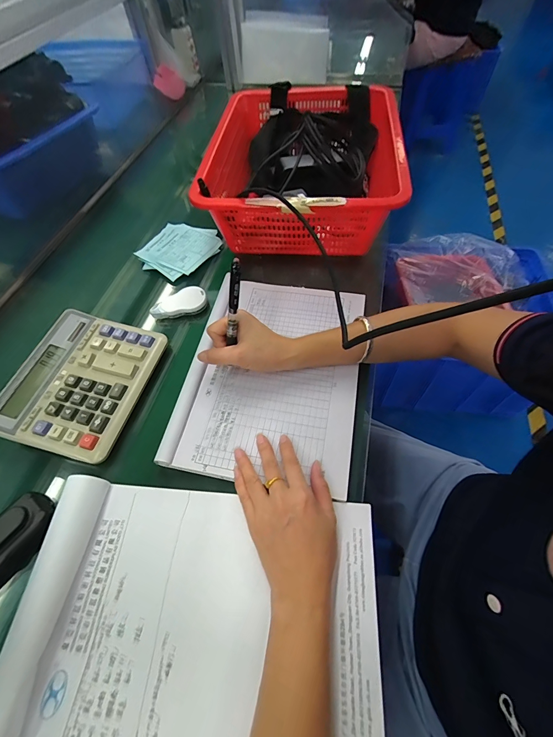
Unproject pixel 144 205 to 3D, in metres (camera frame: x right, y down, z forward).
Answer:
(-0.368, -0.452, 0.924)

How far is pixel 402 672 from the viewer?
0.408 m

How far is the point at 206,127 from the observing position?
1103 mm

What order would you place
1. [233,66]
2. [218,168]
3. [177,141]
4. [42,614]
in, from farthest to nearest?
1. [177,141]
2. [233,66]
3. [218,168]
4. [42,614]

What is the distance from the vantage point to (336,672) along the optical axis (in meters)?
0.279

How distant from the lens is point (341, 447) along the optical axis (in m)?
0.379

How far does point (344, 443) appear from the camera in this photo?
0.380m

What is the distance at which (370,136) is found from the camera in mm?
653

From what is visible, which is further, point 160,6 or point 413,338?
point 160,6

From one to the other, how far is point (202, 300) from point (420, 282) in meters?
0.850

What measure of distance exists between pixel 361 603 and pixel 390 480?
30.6 cm

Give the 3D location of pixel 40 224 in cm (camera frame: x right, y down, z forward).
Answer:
(-51.5, -31.4, 72.6)

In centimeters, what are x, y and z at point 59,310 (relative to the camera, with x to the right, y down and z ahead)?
(-52.3, -14.1, 80.2)

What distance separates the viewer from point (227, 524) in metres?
0.343

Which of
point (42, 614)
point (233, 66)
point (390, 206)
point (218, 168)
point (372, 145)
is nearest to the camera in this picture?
point (42, 614)

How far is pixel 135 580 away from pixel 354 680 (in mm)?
214

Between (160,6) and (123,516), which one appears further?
(160,6)

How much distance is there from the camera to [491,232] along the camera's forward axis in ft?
5.920

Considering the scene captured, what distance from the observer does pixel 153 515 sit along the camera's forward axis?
1.160ft

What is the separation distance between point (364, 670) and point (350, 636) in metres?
0.024

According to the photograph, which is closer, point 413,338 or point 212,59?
point 413,338

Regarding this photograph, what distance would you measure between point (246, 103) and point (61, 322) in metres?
0.543

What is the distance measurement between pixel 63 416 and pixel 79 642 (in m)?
0.226
